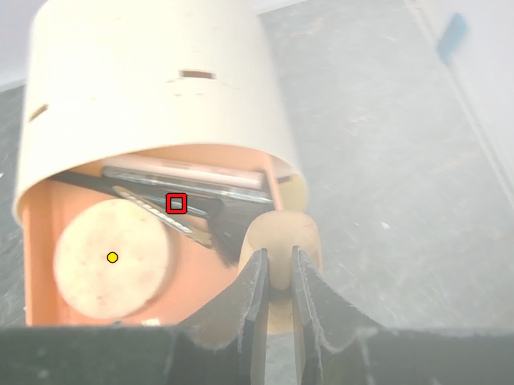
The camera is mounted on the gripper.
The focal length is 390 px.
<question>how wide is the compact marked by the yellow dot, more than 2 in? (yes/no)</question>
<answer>yes</answer>
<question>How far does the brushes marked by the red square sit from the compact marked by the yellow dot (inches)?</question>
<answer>approximately 2.4 in</answer>
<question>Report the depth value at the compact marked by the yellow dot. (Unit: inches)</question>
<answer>approximately 11.0 in</answer>
